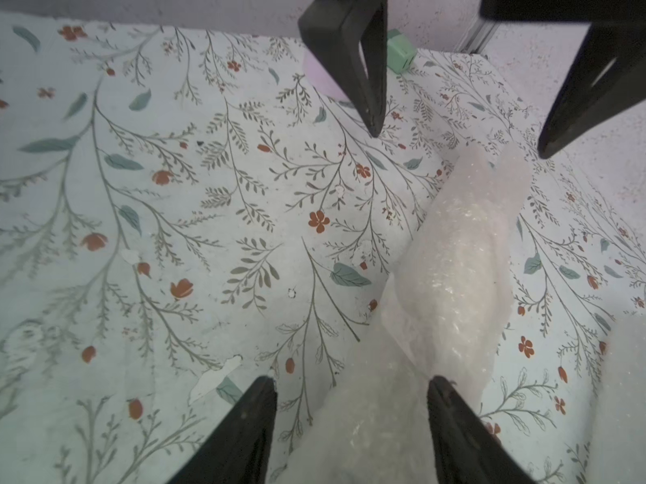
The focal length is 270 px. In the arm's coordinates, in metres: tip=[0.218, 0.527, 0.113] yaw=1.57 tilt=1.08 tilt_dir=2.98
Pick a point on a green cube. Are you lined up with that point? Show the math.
Green cube: pixel (401, 53)
Going straight down, the gripper lands at: (308, 410)
Error right in the image ~ 0.077 m
Error up in the image ~ 0.379 m
Image right, in the arm's axes = (cos(yaw), sin(yaw)) = (cos(1.57), sin(1.57)) = (0.001, 1.000)
Image up, in the arm's axes = (-sin(yaw), cos(yaw)) = (-1.000, 0.001)
Move = error right * image right + error up * image up = 0.077 * (0.001, 1.000) + 0.379 * (-1.000, 0.001) = (-0.379, 0.077) m
Target = tip + move = (0.218, 0.527) + (-0.379, 0.077) = (-0.161, 0.604) m
Distance to move = sqrt((-0.379)**2 + 0.077**2) = 0.387 m
Lined up (within 0.02 m)? 0.387 >= 0.02, so no
